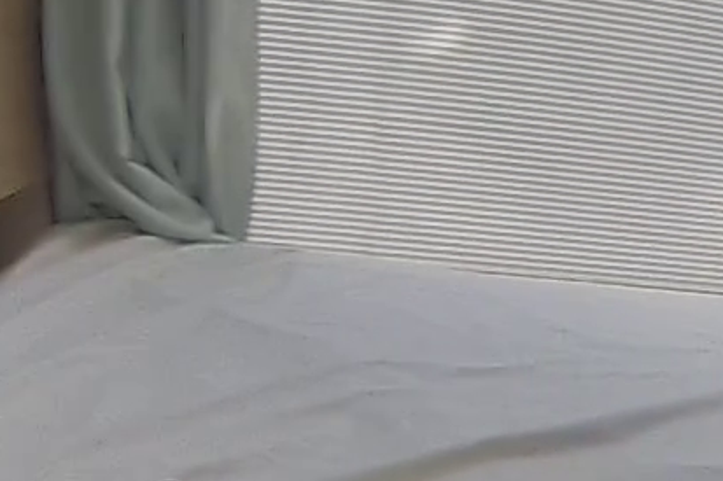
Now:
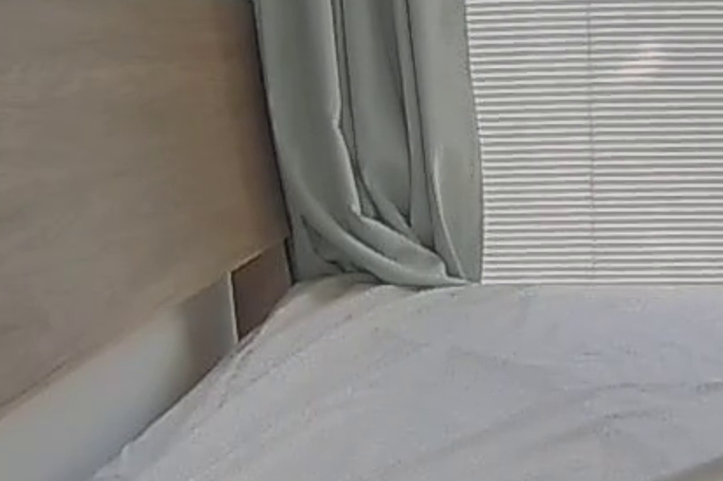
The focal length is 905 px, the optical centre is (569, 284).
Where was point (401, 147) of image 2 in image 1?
[178, 94]
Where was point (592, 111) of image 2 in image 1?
[381, 80]
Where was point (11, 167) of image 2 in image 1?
out of view
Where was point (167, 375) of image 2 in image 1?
out of view
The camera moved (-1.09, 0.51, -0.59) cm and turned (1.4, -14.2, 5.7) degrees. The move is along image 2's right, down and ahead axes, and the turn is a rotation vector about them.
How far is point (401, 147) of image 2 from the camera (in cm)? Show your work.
Match in image 1: (178, 94)
Lens distortion: too large to triangulate
Estimated depth ≈ 142.1 cm
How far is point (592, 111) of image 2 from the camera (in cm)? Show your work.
Match in image 1: (381, 80)
Lens distortion: small
Without the rotation = (381, 80) rotated by (-1.4, 14.2, -5.7) degrees = (590, 116)
Parallax in y = 116 - 111 = 5 px, too small to triangulate
Estimated depth ≈ 156.8 cm
